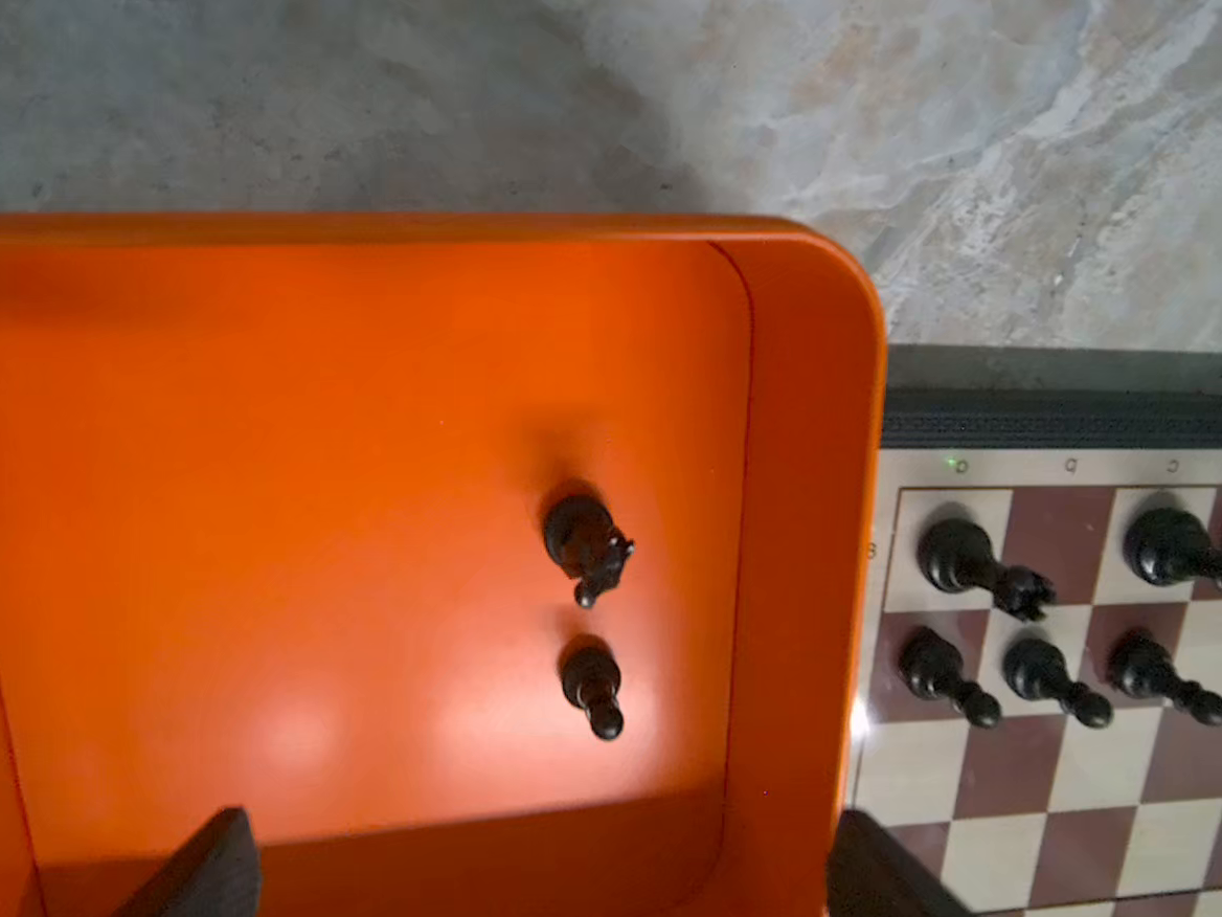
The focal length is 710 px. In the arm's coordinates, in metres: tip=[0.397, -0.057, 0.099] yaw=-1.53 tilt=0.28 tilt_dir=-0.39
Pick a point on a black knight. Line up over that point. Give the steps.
Black knight: pixel (590, 548)
Spot straight below the gripper: (492, 576)
Gap right in the image: about 0.021 m
Gap up in the image: about 0.014 m
Image right, in the arm's axes = (cos(yaw), sin(yaw)) = (cos(-1.53), sin(-1.53)) = (0.041, -0.999)
Image up, in the arm's axes = (-sin(yaw), cos(yaw)) = (0.999, 0.041)
Move = gap right * image right + gap up * image up = 0.021 * (0.041, -0.999) + 0.014 * (0.999, 0.041) = (0.015, -0.020) m
Goal = tip + move = (0.397, -0.057) + (0.015, -0.020) = (0.412, -0.077) m
Length of the move = sqrt(0.015^2 + (-0.020)^2) = 0.025 m
Lined up before the move (within 0.02 m)? 0.025 >= 0.02, so no
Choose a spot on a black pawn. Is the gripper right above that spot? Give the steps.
Black pawn: pixel (594, 684)
Spot straight below the gripper: (492, 576)
Gap right in the image: about 0.025 m
Gap up in the image: about -0.024 m
Image right, in the arm's axes = (cos(yaw), sin(yaw)) = (cos(-1.53), sin(-1.53)) = (0.041, -0.999)
Image up, in the arm's axes = (-sin(yaw), cos(yaw)) = (0.999, 0.041)
Move = gap right * image right + gap up * image up = 0.025 * (0.041, -0.999) + (-0.024) * (0.999, 0.041) = (-0.023, -0.026) m
Goal = tip + move = (0.397, -0.057) + (-0.023, -0.026) = (0.374, -0.083) m
Length of the move = sqrt((-0.023)^2 + (-0.026)^2) = 0.035 m
Lined up (within 0.02 m)? 0.035 >= 0.02, so no
